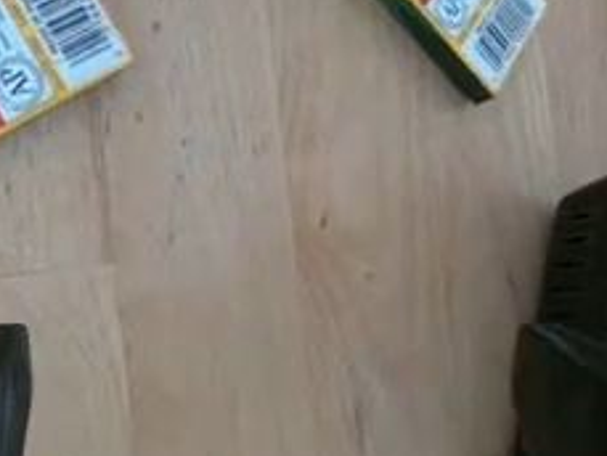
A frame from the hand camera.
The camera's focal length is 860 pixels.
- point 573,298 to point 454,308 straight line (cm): 3.1
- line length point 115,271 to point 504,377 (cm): 12.2
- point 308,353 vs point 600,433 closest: point 600,433
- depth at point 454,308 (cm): 24.5
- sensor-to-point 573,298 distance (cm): 23.9
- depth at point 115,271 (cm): 18.7
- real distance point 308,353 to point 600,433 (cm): 12.7
